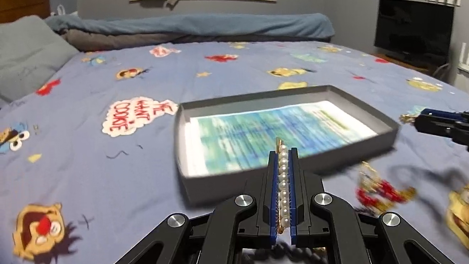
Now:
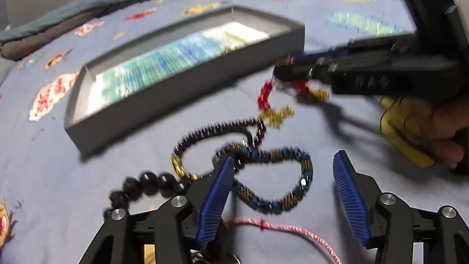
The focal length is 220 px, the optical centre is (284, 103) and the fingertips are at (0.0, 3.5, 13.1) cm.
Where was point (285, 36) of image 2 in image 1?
[387, 134]
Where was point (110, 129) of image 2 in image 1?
[226, 190]
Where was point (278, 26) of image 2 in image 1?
[374, 119]
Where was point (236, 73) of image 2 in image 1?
[344, 160]
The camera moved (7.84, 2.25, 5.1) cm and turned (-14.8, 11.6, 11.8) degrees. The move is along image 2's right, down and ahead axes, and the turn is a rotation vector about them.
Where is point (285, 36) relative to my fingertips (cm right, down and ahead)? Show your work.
Match in image 1: (387, 134)
Lens distortion: too large to triangulate
Estimated depth: about 24.5 cm
Right of the camera: about 0.2 cm
Down from the camera: about -7.8 cm
Offset = (right, down, depth) - fingertips = (0.2, -7.8, 24.5) - (0.0, 3.5, 13.1) = (0.2, -11.3, 11.4) cm
Between the fingers? no
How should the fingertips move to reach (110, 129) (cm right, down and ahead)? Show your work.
Match in image 1: (226, 190)
Lens distortion: too large to triangulate
Estimated depth: about 15.0 cm
Right of the camera: about -15.6 cm
Down from the camera: about 2.3 cm
Offset = (right, down, depth) - fingertips = (-15.6, 2.3, 15.0) - (0.0, 3.5, 13.1) = (-15.6, -1.2, 1.9) cm
Between the fingers? no
